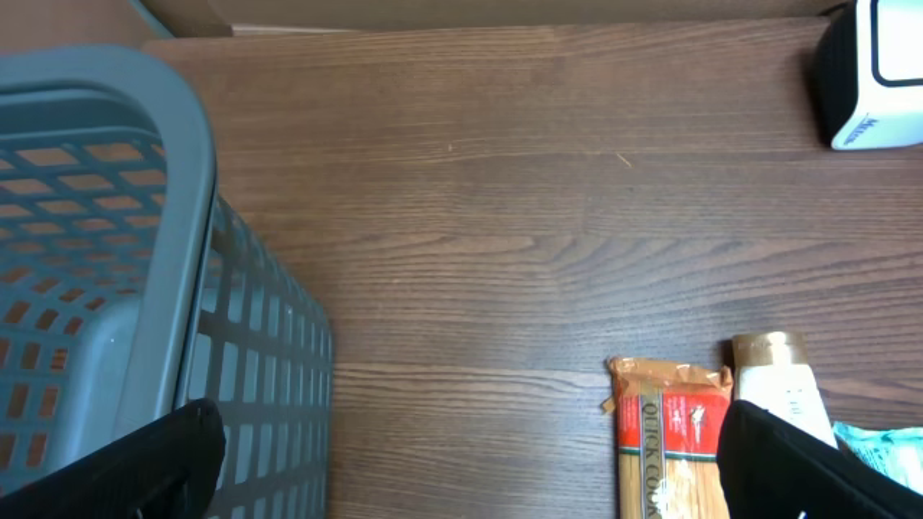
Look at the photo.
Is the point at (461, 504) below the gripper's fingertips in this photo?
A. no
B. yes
B. yes
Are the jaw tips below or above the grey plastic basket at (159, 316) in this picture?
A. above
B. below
B. below
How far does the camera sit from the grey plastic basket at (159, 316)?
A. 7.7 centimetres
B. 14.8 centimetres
B. 14.8 centimetres
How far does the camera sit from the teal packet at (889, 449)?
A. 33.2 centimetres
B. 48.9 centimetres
A. 33.2 centimetres
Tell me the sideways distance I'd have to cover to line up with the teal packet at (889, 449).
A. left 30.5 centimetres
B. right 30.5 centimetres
B. right 30.5 centimetres
